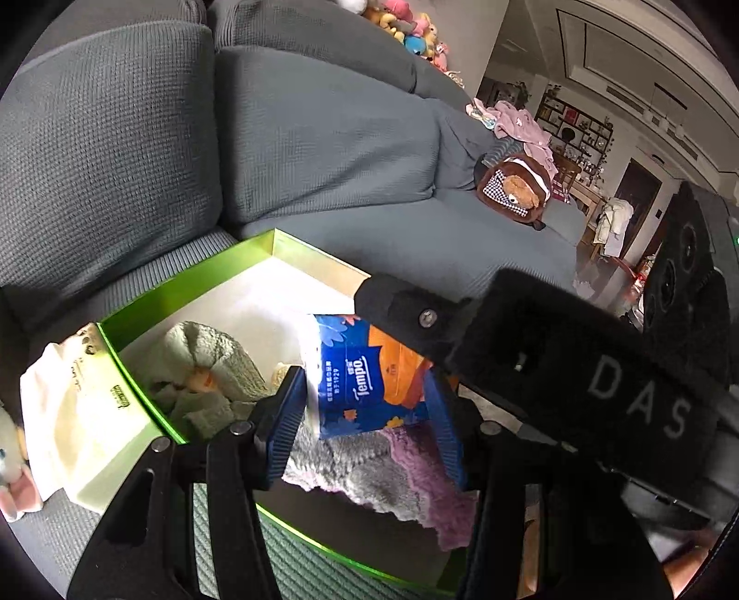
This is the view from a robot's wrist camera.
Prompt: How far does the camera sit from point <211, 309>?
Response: 235 mm

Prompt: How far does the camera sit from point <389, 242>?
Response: 497 mm

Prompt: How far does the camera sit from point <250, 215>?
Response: 443 mm

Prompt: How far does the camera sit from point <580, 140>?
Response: 3208 mm

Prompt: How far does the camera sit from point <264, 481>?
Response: 62 mm

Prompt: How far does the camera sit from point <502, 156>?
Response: 1065 mm

